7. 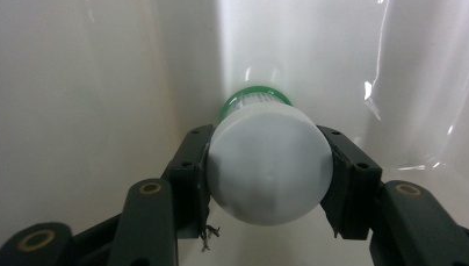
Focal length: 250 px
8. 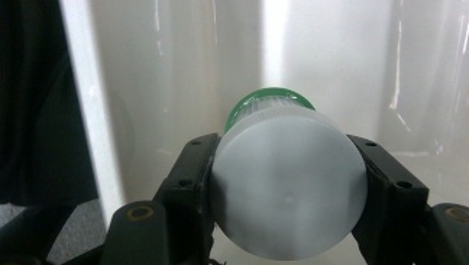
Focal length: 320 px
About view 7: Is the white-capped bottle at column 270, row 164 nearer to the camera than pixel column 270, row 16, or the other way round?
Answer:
The white-capped bottle at column 270, row 164 is closer to the camera.
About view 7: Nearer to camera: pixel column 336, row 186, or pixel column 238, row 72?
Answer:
Pixel column 336, row 186, it seems.
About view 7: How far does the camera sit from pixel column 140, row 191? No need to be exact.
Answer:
The camera is 0.07m from pixel column 140, row 191.
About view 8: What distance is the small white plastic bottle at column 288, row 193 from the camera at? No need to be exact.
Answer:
The depth is 0.08m.
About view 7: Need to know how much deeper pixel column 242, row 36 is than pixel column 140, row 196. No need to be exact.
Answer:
Around 0.06m, I think.
